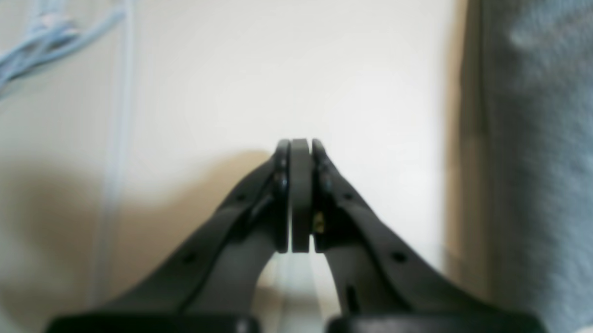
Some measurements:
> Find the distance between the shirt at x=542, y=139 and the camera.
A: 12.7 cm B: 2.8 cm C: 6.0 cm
A
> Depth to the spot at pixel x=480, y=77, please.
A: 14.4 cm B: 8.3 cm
A
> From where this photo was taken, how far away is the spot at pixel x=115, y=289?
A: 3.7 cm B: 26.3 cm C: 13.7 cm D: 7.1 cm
C
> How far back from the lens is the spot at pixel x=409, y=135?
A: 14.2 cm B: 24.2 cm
A
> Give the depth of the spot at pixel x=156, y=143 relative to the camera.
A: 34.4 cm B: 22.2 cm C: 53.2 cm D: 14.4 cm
D
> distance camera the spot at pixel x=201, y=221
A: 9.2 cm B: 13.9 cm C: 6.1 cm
B
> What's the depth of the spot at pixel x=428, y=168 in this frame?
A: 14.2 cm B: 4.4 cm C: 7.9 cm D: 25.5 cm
A
